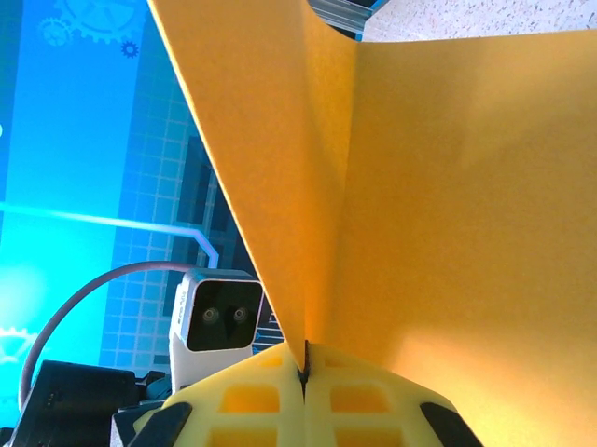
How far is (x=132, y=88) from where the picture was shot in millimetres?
686

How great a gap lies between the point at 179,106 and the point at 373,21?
1.325ft

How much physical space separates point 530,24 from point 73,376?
459mm

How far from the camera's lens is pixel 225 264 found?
787mm

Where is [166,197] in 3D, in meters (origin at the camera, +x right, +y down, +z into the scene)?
(-0.269, -0.059, 0.736)

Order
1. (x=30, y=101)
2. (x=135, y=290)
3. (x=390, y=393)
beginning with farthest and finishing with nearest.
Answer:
(x=135, y=290) > (x=30, y=101) > (x=390, y=393)

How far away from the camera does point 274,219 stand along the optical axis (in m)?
0.077

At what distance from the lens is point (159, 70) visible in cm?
69.2

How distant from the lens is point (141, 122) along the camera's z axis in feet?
2.298

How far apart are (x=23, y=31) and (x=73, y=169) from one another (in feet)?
0.787

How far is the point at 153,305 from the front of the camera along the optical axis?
0.767 metres

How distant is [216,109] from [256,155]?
0.012m

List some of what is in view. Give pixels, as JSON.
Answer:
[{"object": "paper", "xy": [448, 186]}]

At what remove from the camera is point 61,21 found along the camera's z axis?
63.4 centimetres

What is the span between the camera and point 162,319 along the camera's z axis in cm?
77.6

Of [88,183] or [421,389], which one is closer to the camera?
[421,389]

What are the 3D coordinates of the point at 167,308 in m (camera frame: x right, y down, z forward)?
(-0.282, 0.174, 0.775)

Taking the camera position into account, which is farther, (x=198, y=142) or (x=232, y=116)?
(x=198, y=142)
